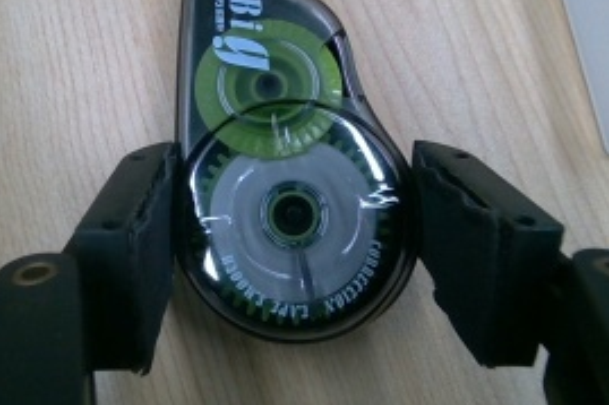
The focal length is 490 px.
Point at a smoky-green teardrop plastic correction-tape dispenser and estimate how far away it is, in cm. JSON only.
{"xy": [281, 177], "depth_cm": 8.6}
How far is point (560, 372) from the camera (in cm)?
6.6
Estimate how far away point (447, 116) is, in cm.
12.0
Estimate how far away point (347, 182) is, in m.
0.085
